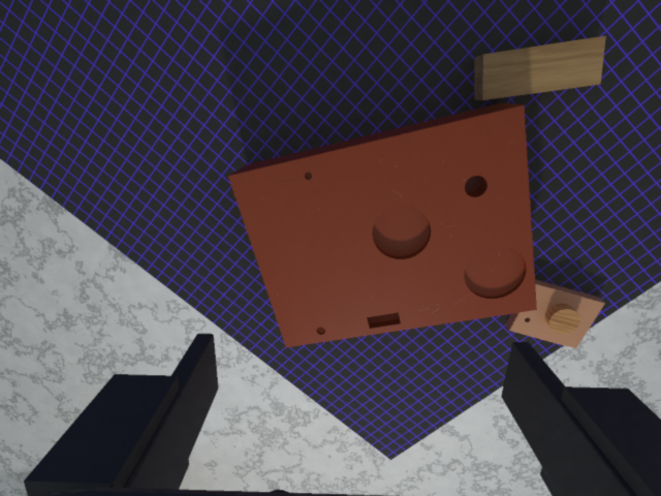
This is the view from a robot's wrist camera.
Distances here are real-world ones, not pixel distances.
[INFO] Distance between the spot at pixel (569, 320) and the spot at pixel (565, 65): 0.21m
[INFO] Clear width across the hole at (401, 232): 0.05m
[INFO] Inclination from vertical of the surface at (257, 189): 90 deg
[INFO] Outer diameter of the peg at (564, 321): 0.03m
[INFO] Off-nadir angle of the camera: 23 deg
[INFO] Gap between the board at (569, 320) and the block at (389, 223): 0.01m
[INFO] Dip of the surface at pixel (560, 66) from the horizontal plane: 0 deg
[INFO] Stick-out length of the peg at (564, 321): 0.01m
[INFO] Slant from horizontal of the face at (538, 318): 0 deg
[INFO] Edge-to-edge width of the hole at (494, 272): 0.05m
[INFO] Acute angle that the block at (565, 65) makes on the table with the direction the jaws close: 9 deg
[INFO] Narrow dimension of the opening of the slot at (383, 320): 0.01m
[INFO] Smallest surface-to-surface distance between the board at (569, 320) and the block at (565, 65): 0.16m
